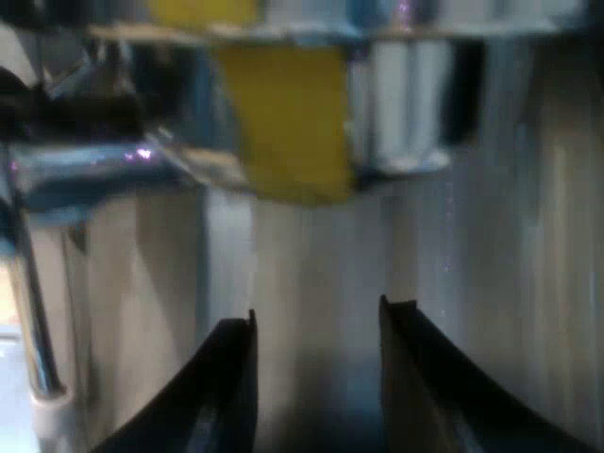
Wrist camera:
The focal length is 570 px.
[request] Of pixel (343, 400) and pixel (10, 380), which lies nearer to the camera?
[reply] Pixel (343, 400).
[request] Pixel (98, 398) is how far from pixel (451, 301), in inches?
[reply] 4.9 inches.
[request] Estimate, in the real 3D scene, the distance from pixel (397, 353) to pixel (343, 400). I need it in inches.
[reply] 4.2 inches.
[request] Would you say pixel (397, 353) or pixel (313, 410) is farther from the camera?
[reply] Pixel (313, 410).
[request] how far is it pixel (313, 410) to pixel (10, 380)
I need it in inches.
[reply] 5.8 inches.
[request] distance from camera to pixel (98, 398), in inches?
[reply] 7.8 inches.
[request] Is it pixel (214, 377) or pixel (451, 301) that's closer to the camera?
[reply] Pixel (214, 377).
